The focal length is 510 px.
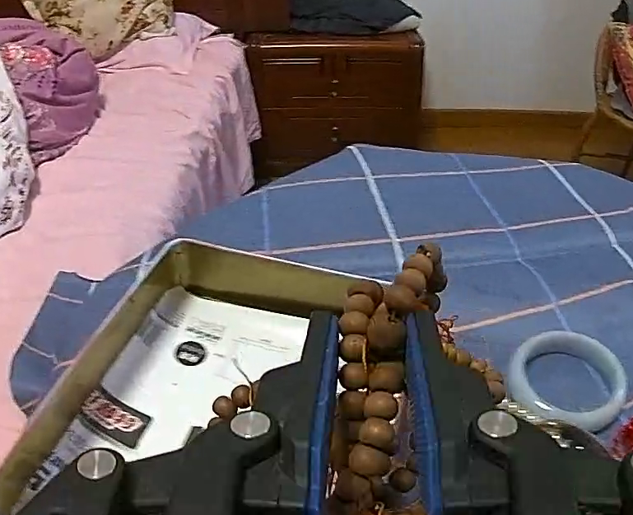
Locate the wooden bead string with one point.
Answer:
(374, 377)

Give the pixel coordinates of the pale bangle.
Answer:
(568, 379)

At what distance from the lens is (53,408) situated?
20.0cm

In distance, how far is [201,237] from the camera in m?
0.377

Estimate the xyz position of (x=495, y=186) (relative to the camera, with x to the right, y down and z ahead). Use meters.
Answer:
(0.158, -0.061, 0.428)

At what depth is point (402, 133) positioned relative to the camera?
5.043 ft

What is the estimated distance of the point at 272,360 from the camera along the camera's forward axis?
0.287 m

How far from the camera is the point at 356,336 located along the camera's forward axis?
0.394 feet

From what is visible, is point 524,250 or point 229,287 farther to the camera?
point 524,250

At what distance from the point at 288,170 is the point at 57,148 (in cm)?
86.8

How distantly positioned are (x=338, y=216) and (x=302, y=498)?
1.093ft

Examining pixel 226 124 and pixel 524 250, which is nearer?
pixel 524 250

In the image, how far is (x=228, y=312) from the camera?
31.2 cm

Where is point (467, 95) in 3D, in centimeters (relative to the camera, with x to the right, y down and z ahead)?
(60.4, -64.5, 189.6)

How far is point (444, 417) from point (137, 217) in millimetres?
678

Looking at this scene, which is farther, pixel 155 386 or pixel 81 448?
pixel 155 386

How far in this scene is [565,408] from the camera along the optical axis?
25.4 cm

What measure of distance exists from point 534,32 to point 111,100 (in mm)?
1593

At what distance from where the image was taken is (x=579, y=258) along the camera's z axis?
0.349 meters
